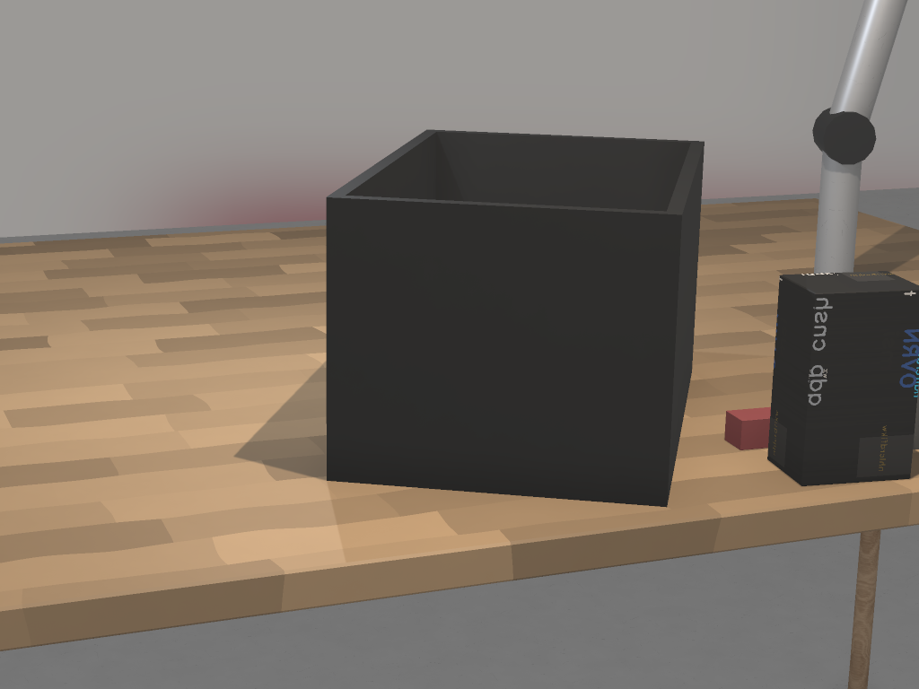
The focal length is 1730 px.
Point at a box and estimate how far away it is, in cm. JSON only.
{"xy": [844, 378], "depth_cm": 131.7}
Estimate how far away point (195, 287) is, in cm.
194.8
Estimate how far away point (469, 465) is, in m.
1.302
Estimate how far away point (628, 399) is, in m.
1.267
